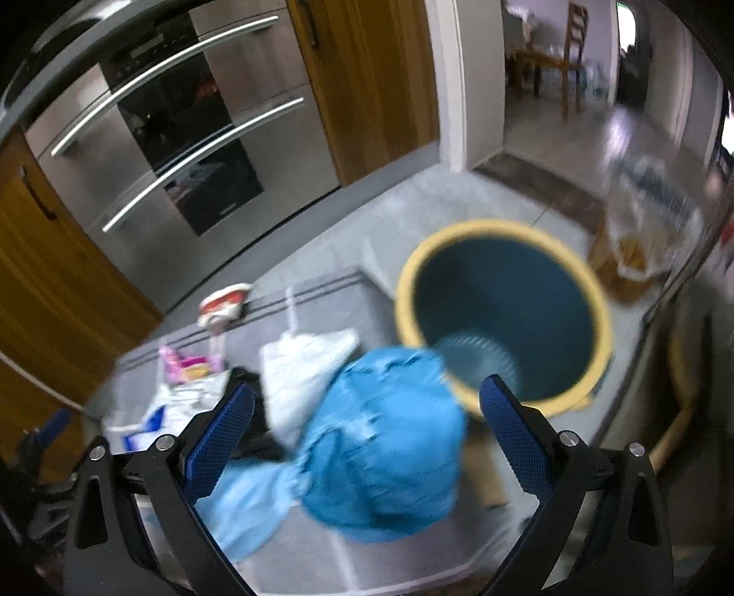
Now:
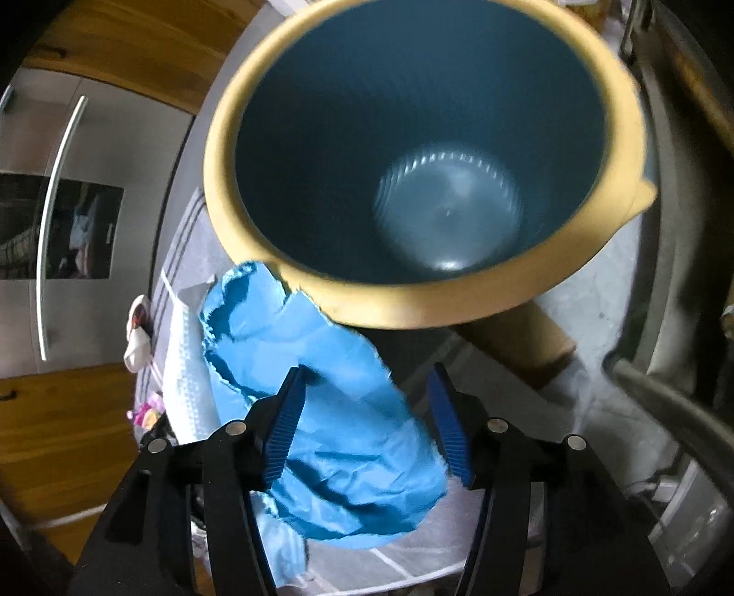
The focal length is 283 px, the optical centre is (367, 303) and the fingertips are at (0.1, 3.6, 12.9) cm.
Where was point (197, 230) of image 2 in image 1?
[348, 292]
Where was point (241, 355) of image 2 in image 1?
[387, 389]
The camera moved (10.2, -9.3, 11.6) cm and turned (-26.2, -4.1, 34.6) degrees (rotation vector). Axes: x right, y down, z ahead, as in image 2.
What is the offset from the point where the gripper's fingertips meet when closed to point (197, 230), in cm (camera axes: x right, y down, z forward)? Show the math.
Match in image 1: (348, 292)
Lens distortion: too large to triangulate
Depth ~ 22.3 cm
Right of the camera ~ -15.8 cm
Down from the camera ~ -6.8 cm
From the fingertips = (right, down, depth) - fingertips = (-15.8, -6.8, 22.3) - (0.1, 3.6, 12.9) = (-15.9, -10.4, 9.4) cm
Between the fingers? no
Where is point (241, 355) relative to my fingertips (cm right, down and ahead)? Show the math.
Match in image 1: (387, 389)
Lens distortion: too large to triangulate
Depth ~ 13.4 cm
Right of the camera ~ -6.5 cm
Down from the camera ~ 2.7 cm
From the fingertips = (right, down, depth) - fingertips = (-6.5, 2.7, 13.4) - (0.1, 3.6, 12.9) = (-6.6, -0.9, 0.5) cm
Between the fingers? no
